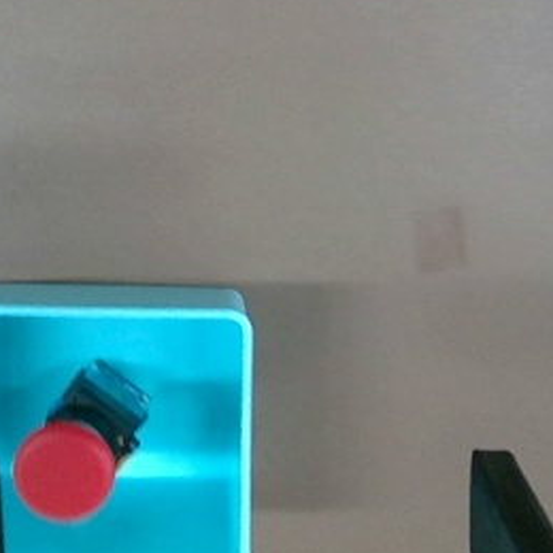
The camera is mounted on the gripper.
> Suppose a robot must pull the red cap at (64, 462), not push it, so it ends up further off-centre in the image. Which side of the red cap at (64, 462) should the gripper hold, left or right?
left
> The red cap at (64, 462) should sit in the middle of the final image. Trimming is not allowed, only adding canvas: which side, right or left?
left
